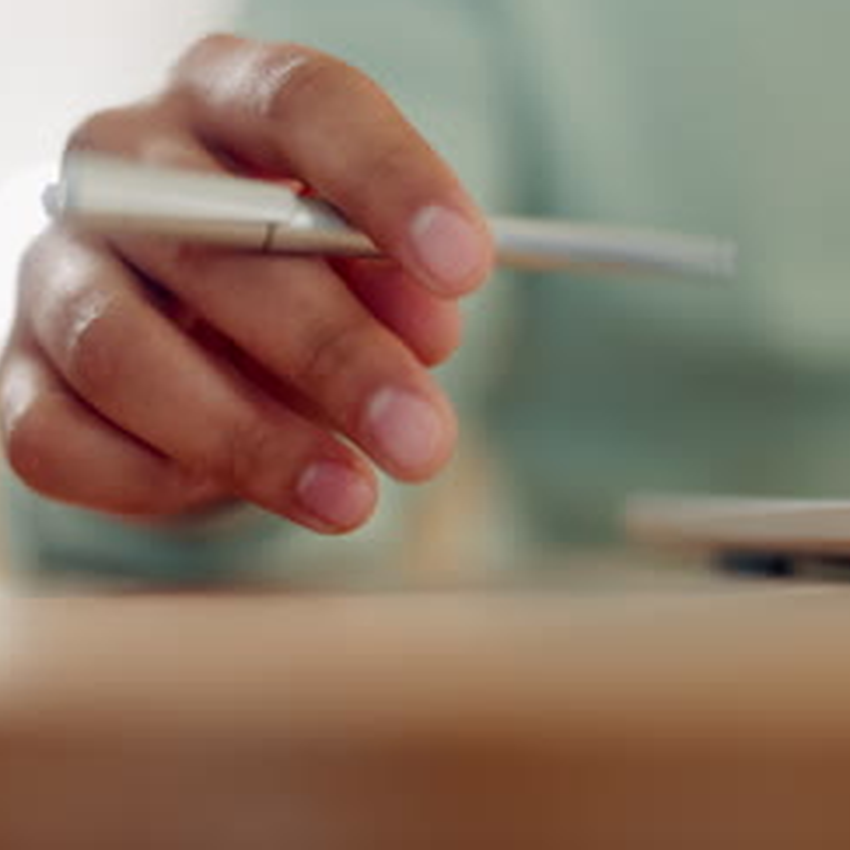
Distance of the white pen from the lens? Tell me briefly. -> Looks like 0.515 m.
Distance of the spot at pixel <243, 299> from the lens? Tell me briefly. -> Looks like 0.535 m.
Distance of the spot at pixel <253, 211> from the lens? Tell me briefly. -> Looks like 0.495 m.
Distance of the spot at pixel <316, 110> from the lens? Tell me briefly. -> Looks like 0.530 m.
